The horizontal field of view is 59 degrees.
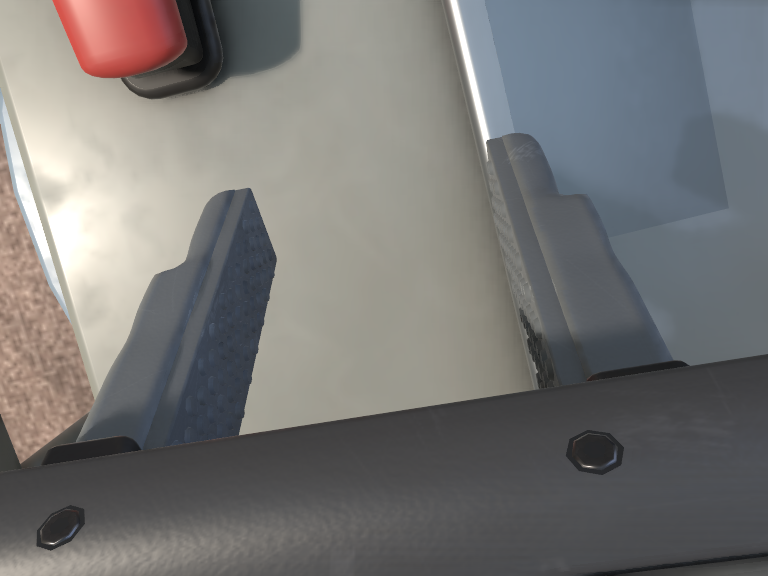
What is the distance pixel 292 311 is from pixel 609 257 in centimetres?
16.8

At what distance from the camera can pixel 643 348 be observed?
0.277 ft

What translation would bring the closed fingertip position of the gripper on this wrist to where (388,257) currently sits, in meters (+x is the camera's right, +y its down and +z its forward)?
(0.004, 0.008, 0.096)

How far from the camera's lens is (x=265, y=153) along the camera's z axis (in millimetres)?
245

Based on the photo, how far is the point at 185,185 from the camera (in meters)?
0.250

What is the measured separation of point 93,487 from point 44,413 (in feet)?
3.870

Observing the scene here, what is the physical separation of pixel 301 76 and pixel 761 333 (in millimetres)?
178

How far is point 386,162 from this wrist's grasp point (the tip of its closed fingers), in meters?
0.094

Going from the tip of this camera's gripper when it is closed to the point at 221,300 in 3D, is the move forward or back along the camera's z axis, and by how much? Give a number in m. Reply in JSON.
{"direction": "back", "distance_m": 0.033}

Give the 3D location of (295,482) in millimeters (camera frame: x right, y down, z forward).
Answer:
(-8, 18, 63)

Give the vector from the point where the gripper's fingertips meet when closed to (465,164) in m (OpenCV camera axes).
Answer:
(0.031, -0.025, 0.088)

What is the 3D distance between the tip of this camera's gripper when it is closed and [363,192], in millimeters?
94

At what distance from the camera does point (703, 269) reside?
0.726 feet

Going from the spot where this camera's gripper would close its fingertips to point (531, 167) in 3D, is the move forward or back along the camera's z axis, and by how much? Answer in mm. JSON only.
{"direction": "back", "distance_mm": 24}

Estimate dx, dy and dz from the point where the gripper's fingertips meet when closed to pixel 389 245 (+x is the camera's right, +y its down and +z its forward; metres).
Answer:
(0.004, 0.004, 0.095)

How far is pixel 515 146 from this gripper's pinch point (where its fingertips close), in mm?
34

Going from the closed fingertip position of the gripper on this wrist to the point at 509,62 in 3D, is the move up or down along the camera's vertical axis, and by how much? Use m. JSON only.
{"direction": "up", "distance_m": 0.052}

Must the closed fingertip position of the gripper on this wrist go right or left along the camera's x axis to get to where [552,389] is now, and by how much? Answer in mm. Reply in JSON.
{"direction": "right", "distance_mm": 18}

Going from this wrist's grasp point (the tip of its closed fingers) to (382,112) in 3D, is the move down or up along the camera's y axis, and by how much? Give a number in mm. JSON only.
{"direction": "up", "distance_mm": 43}

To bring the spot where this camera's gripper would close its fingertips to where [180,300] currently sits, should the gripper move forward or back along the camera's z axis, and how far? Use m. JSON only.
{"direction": "back", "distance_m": 0.036}
